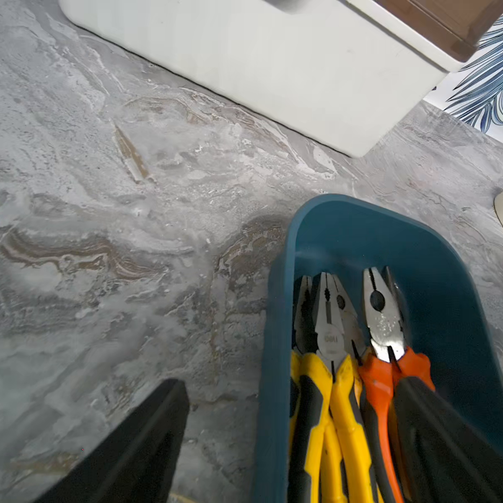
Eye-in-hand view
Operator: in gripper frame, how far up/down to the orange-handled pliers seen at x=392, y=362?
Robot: Down: 0.064 m
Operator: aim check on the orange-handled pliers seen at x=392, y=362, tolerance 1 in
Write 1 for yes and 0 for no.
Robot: 0
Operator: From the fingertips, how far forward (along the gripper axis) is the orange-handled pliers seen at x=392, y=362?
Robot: Around 0.067 m
